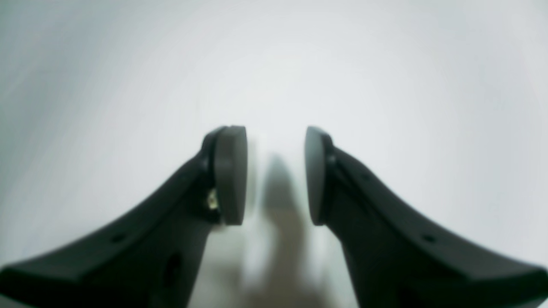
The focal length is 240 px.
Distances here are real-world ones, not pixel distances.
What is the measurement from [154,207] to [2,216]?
15.4cm

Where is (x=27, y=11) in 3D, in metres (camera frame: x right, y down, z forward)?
(-0.211, -0.122, 0.195)

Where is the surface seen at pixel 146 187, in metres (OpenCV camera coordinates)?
(-0.080, 0.021, 0.147)

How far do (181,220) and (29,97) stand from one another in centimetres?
18.9

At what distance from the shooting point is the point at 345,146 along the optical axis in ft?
0.519

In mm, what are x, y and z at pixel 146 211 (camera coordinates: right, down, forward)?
(-36, 16, 65)

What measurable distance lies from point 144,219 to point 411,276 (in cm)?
6.7

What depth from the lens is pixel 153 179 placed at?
14.9 cm

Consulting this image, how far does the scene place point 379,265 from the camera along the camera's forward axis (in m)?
0.064

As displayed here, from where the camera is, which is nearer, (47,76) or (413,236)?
(413,236)

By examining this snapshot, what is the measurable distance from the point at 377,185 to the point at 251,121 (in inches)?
4.17

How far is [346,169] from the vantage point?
82 millimetres

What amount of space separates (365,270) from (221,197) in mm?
53

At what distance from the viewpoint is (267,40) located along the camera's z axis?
0.185 meters

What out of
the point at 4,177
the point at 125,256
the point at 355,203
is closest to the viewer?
the point at 125,256

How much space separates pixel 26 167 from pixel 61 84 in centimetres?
6.4

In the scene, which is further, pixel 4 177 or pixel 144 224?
pixel 4 177

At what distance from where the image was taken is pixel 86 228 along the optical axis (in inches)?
5.47

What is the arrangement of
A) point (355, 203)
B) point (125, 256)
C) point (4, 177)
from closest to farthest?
point (125, 256) → point (355, 203) → point (4, 177)

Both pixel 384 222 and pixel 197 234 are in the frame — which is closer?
pixel 384 222

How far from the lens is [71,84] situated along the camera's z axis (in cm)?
17.2

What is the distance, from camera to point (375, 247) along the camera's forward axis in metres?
0.066

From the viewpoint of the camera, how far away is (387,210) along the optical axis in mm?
64
